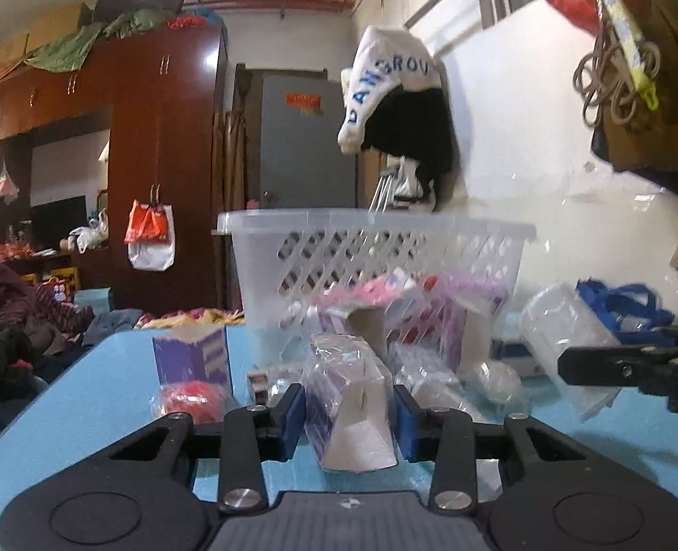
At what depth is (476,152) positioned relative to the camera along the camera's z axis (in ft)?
4.041

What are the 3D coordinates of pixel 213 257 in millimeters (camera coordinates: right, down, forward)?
(-854, -134, 2348)

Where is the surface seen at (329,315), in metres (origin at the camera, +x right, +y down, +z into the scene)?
(-0.007, 0.028, 0.247)

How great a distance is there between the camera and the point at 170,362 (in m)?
0.212

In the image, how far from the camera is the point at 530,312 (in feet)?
0.573

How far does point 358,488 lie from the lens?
15.1cm

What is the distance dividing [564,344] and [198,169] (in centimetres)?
246.6

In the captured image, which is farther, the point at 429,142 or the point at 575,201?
the point at 429,142

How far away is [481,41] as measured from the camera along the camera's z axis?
1089 millimetres

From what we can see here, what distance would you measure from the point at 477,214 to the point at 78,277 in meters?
2.539

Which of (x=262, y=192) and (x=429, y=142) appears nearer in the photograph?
(x=429, y=142)

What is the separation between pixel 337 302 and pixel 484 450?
18.7 centimetres

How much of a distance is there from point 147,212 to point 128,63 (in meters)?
1.194

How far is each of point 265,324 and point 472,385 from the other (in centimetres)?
16.6

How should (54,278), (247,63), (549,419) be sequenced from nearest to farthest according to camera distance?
(549,419) < (54,278) < (247,63)

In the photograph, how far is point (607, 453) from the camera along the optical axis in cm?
15.4

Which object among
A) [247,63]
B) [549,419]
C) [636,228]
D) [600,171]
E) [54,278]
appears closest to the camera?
[549,419]

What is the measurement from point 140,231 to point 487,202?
2076mm

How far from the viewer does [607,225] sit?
0.683m

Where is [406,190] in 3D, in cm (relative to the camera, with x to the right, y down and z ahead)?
(29.5, -38.0, 153.1)

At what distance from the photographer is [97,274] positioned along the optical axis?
2.139m

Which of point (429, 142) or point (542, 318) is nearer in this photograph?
point (542, 318)

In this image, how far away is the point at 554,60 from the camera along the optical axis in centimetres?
76.9
